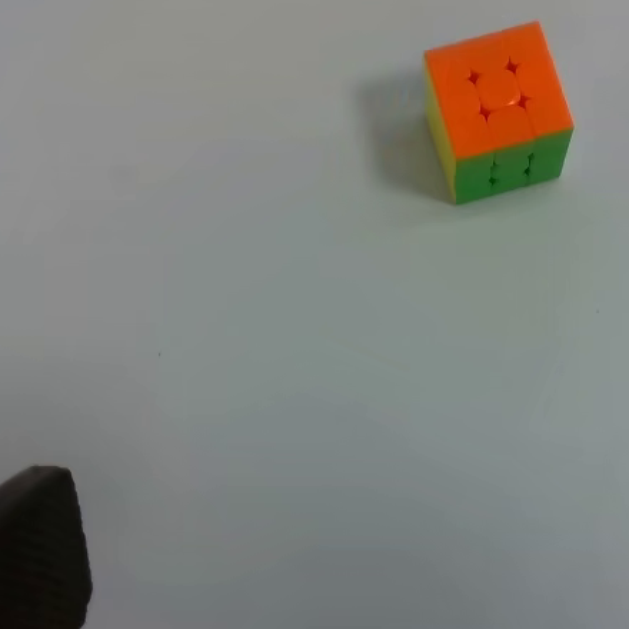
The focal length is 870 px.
Width-wise, the cube comes in at 63 millimeters.
The cube lies at roughly 379 millimeters from the camera.
